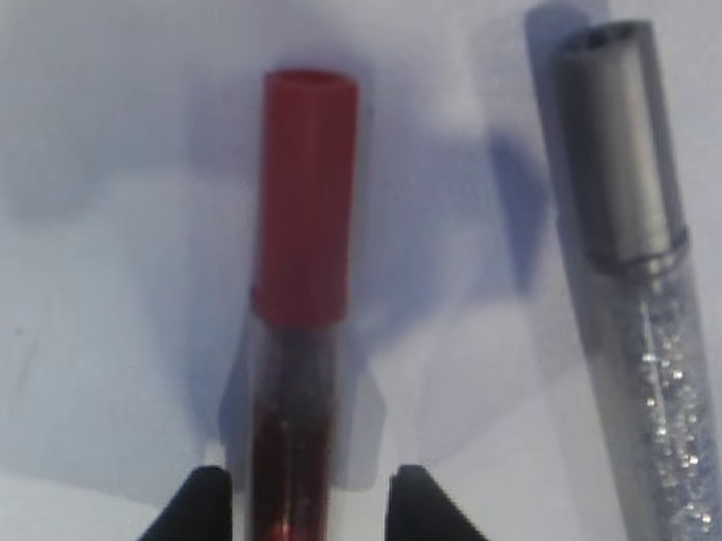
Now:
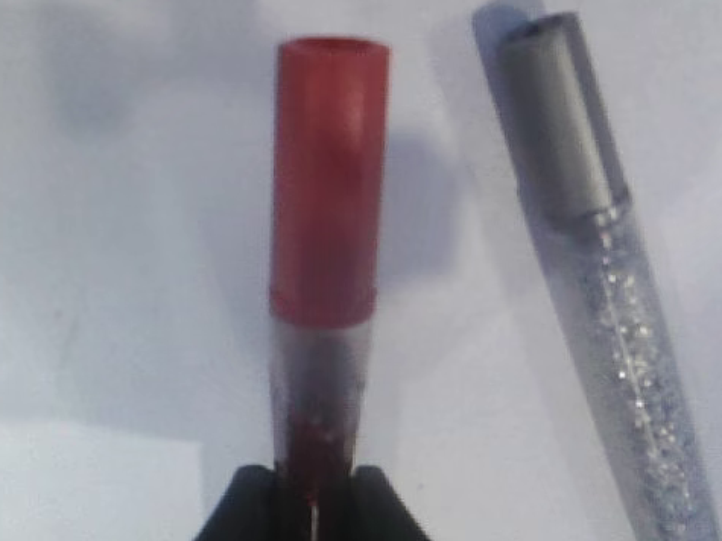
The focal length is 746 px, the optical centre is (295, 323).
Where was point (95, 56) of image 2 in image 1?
[71, 34]
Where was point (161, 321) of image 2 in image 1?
[137, 343]
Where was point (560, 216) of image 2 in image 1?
[605, 257]
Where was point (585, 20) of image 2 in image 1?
[659, 31]
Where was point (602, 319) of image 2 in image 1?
[641, 373]
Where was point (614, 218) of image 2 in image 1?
[670, 265]
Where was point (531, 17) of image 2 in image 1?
[593, 22]
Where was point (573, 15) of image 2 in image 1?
[647, 26]
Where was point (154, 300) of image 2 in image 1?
[129, 319]
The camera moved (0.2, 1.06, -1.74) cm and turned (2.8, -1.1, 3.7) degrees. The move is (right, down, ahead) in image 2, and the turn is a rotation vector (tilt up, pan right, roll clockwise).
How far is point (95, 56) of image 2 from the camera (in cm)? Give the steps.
Same point in image 1: (71, 34)
Lens distortion: small
Without the rotation = (71, 34) rotated by (-2.8, 1.1, -3.7) degrees = (74, 91)
Disparity in y = 91 - 56 = 35 px
Pixels from centre = 91 - 323 = -232 px
Depth = (focal length * move down - pixels from centre * move ahead) / disparity = (746 * 1.06 - (-232) * (-1.74)) / 35 = (790.76 - 403.68) / 35 = 387.08 / 35 = 11.1 cm
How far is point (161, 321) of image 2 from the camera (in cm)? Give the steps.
Same point in image 1: (137, 343)
Lens distortion: small
Without the rotation = (137, 343) rotated by (-2.8, 1.1, -3.7) degrees = (154, 389)
Disparity in y = 389 - 321 = 68 px
Pixels from centre = 389 - 323 = 66 px
Depth = (focal length * move down - pixels from centre * move ahead) / disparity = (746 * 1.06 - 66 * (-1.74)) / 68 = (790.76 - (-114.84)) / 68 = 905.6 / 68 = 13.3 cm
